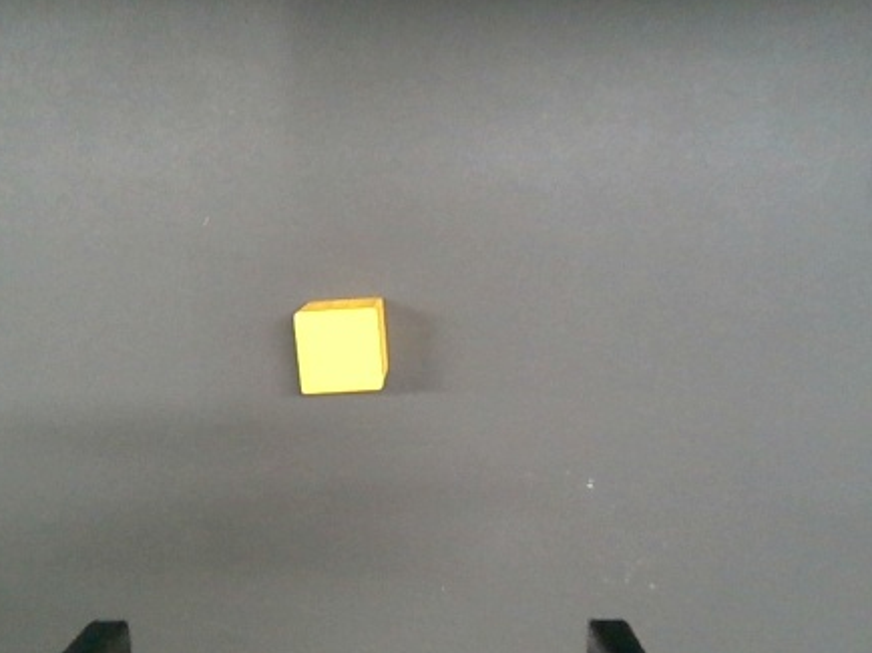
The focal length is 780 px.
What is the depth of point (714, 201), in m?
0.487
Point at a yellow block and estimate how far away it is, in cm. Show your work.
Pixel: (342, 354)
Opposite edges: (338, 299), (344, 391)
Size in pixels = √((344 - 338)² + (391 - 299)²) = 92 px
True size ≈ 5.6 cm
Distance = focal length × true size / size in pixels = 780 × 5.6 / 92 = 47.5 cm
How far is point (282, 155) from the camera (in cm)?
49.3
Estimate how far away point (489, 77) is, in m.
0.478
